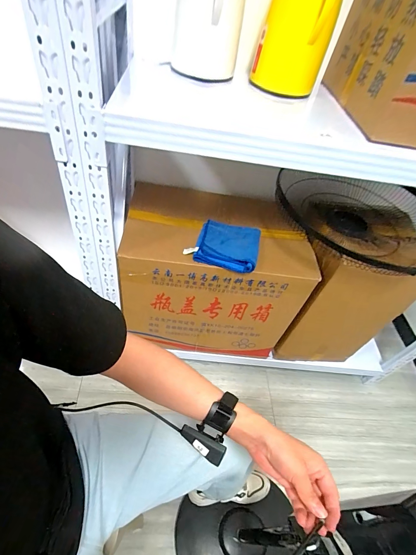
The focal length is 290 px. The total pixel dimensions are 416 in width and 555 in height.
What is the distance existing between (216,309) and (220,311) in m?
0.015

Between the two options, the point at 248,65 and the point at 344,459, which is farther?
the point at 344,459

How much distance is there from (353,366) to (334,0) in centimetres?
113.3

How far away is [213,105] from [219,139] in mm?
342

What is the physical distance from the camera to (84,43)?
20.15 inches

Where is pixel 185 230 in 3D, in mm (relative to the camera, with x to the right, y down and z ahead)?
(-77, -124, 923)

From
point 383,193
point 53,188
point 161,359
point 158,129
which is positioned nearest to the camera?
point 161,359

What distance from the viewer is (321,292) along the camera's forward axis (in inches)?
36.09

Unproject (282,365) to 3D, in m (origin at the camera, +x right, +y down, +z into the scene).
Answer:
(0.305, 0.392, 1.190)

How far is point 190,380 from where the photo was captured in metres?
0.383

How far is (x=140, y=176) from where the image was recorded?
3.794 feet

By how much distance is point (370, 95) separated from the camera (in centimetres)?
69.9

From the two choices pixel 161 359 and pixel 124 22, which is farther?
pixel 124 22

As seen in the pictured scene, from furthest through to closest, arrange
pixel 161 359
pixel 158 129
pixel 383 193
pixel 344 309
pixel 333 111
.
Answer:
pixel 383 193, pixel 344 309, pixel 333 111, pixel 158 129, pixel 161 359

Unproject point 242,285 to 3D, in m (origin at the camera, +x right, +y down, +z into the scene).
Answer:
(0.094, 0.042, 0.859)

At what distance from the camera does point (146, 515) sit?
0.783m

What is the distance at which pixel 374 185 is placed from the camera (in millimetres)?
1035

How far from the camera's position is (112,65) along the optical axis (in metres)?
0.888

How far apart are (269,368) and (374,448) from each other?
0.524m

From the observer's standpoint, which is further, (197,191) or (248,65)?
(197,191)

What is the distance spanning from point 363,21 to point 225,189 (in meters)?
0.499

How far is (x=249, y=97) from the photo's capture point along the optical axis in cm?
83.2

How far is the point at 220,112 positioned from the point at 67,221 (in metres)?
0.516
